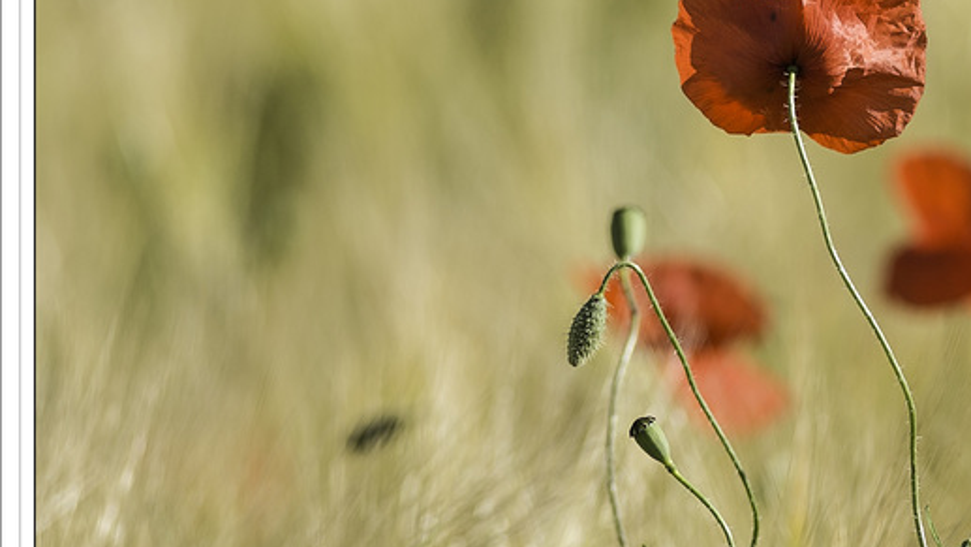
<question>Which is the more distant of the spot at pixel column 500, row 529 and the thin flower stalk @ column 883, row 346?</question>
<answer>The spot at pixel column 500, row 529</answer>
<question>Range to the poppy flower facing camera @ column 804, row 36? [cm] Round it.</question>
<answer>69 cm</answer>
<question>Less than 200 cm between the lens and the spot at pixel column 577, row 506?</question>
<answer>Yes</answer>
